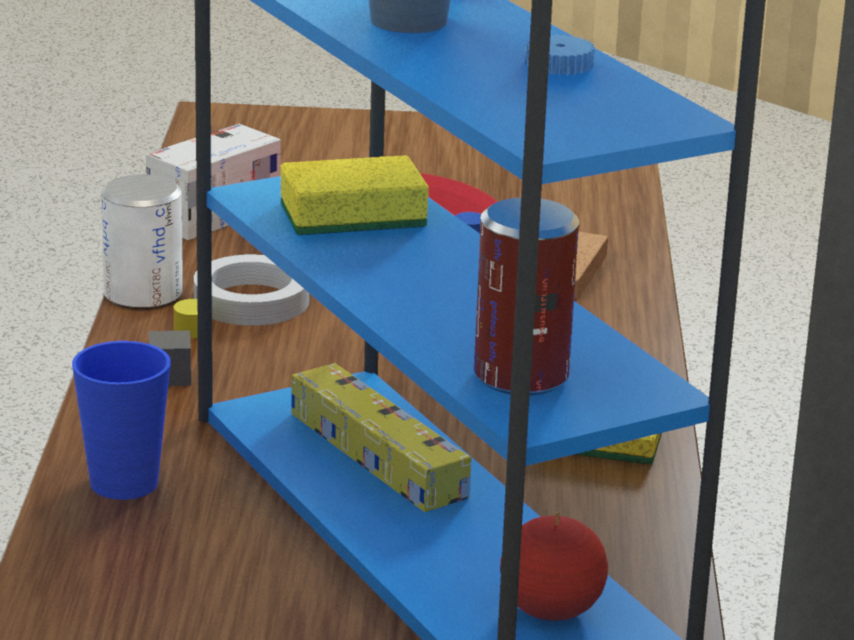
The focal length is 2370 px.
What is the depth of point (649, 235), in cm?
241.9
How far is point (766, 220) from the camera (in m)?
4.755
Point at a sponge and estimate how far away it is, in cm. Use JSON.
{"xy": [353, 195], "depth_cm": 184.8}
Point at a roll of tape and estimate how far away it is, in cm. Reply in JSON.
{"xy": [253, 304], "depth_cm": 218.4}
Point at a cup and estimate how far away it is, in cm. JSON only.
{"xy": [122, 415], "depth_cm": 185.1}
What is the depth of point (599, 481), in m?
1.946
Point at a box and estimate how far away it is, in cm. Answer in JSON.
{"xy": [382, 437], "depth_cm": 189.3}
